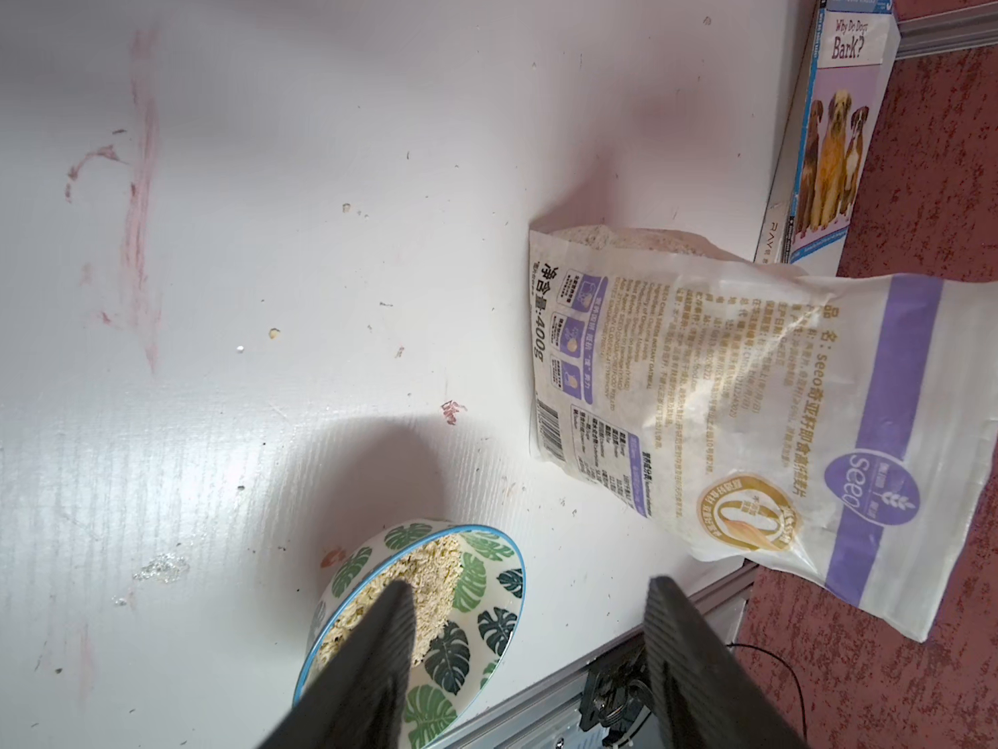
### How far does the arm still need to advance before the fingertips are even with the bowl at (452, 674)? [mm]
87 millimetres

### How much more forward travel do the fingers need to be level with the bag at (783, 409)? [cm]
9.4 centimetres

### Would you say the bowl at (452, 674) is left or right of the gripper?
Left

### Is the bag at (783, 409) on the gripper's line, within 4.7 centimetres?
No

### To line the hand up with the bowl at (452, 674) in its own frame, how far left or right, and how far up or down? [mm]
44 millimetres to the left, then 185 millimetres down

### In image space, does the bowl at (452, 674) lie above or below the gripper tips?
Below

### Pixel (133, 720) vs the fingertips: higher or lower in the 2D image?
Lower

